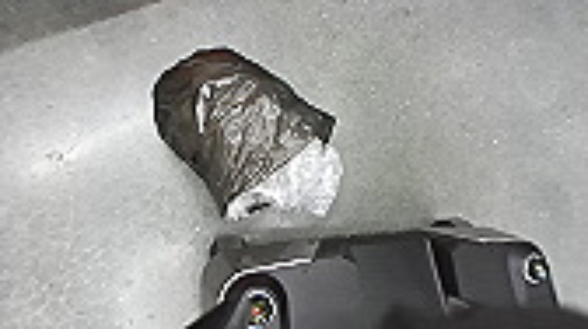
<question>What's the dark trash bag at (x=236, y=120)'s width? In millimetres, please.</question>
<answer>I'd estimate 231 mm.</answer>
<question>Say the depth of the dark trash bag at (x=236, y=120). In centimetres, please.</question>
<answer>55.3 cm from the camera.</answer>
